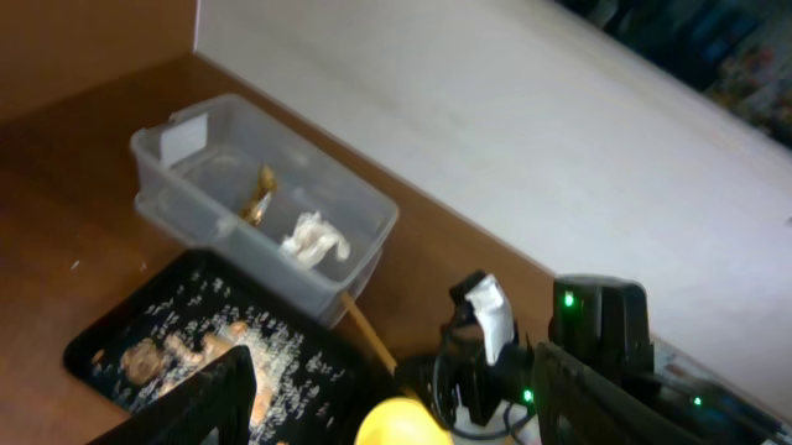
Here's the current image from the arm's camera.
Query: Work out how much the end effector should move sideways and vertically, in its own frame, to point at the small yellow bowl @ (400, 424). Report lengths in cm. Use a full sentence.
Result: Aligning the claw with the small yellow bowl @ (400, 424) in gripper coordinates takes 0.4 cm to the right and 32.7 cm down.
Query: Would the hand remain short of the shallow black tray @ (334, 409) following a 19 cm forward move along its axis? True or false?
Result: True.
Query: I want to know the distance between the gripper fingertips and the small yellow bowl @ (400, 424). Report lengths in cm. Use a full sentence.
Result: The distance from the fingertips to the small yellow bowl @ (400, 424) is 40.1 cm.
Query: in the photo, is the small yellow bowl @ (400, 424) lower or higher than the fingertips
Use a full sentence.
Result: In the photo, the small yellow bowl @ (400, 424) appears lower than the fingertips.
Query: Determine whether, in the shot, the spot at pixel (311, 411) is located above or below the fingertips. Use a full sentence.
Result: In the shot, the spot at pixel (311, 411) is below the fingertips.
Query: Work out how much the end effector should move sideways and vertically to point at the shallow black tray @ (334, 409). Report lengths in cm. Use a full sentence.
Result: The in-plane displacement between the gripper axis and the shallow black tray @ (334, 409) amounts to 7.4 cm to the left and 33.3 cm down.
